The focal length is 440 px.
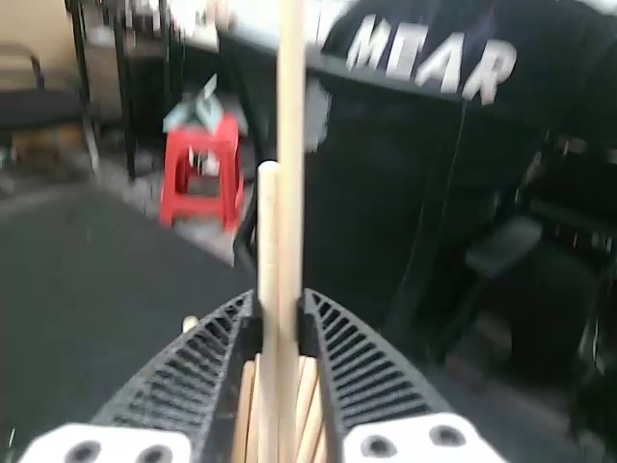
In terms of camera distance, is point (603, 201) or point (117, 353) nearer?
point (117, 353)

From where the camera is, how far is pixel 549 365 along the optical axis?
111.7 centimetres

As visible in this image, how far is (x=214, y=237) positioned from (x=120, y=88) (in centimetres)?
56.5

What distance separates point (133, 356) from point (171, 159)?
3.041ft

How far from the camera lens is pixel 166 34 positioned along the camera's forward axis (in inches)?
53.82

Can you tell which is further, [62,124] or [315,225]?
[62,124]

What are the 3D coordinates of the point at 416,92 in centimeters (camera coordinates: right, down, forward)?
(13.7, -16.0, 52.9)

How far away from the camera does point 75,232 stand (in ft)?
1.616

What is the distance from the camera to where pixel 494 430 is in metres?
0.342

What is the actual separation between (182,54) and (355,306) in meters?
1.062

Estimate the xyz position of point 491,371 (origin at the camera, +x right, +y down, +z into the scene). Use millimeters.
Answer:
(486, 380, 1136)

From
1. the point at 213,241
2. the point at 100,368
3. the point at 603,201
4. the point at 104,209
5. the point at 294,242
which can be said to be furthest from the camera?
the point at 213,241

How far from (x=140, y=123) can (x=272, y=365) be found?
5.064 feet

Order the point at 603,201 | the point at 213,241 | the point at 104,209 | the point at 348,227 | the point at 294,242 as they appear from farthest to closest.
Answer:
1. the point at 213,241
2. the point at 603,201
3. the point at 348,227
4. the point at 104,209
5. the point at 294,242

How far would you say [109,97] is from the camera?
1.481 metres

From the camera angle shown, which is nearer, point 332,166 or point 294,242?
point 294,242

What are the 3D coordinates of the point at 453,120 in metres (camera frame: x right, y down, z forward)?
(0.181, -0.126, 0.527)

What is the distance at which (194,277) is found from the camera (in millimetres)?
452

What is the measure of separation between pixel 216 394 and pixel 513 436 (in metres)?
0.336

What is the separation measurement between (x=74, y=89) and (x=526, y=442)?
1.503 meters

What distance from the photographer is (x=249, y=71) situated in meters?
0.672

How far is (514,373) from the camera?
1.137 metres

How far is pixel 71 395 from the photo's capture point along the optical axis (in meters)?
0.335
